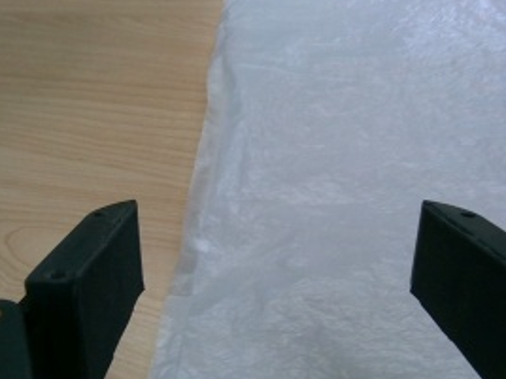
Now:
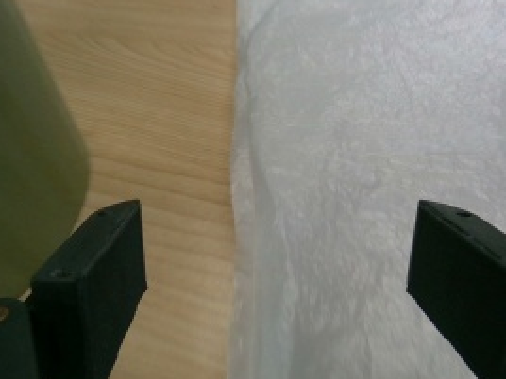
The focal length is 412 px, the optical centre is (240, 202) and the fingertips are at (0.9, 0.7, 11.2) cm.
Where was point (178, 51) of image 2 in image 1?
[177, 21]
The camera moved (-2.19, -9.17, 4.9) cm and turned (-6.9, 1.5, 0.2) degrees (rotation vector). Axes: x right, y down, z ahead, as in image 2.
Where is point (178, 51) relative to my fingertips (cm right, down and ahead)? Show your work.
Match in image 1: (177, 21)
Lens distortion: small
Corrected for the turn = (177, 21) rotated by (6.9, -1.5, -0.2) degrees = (161, -43)
Disparity in y = -43 - 51 = -94 px
Pixels from centre = -43 - 202 = -245 px
Depth = (focal length × move down - pixels from centre × move ahead) / disparity = (412 × (-9.17) - (-245) × 4.9) / (-94) = (-3778.04 - (-1200.5)) / (-94) = -2577.54 / (-94) = 27.4 cm
Right of the camera = (x - centre x) × depth / focal length = (178 - 240) × 27.4 / 412 = -4.1 cm
Down from the camera = (y - centre y) × depth / focal length = (51 - 202) × 27.4 / 412 = -10.0 cm
From the fingertips = (right, down, depth) - fingertips = (-4.1, -10.0, 27.4) - (0.9, 0.7, 11.2) = (-5.0, -10.7, 16.2) cm
Would closing now pinch that exact spot? no
